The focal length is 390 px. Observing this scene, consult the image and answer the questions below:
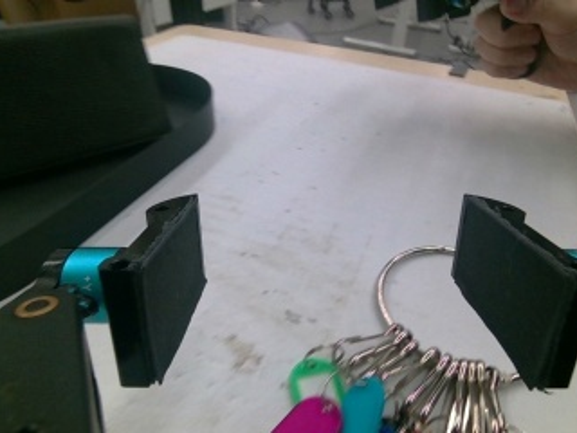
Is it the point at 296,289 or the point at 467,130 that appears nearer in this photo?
the point at 296,289

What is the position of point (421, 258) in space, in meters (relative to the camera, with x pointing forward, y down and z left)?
(0.228, 0.025, -0.078)

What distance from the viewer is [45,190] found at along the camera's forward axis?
27.1 centimetres

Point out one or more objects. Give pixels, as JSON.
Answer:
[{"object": "pink tag", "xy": [309, 421]}]

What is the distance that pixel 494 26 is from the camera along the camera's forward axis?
0.985ft

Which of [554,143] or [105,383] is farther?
[554,143]

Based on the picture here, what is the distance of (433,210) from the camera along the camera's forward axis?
0.26 metres

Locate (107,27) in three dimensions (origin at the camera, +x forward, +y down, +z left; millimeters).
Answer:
(285, -137, 132)

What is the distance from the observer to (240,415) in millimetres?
158

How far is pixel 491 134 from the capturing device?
0.35m

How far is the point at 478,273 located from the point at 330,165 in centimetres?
21.7

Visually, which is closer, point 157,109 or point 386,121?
point 157,109

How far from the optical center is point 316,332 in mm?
189

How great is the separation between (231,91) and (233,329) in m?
0.29

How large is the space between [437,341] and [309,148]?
188 mm

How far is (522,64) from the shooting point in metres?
0.32

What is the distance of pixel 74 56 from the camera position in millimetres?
277

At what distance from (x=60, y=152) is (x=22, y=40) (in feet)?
0.25
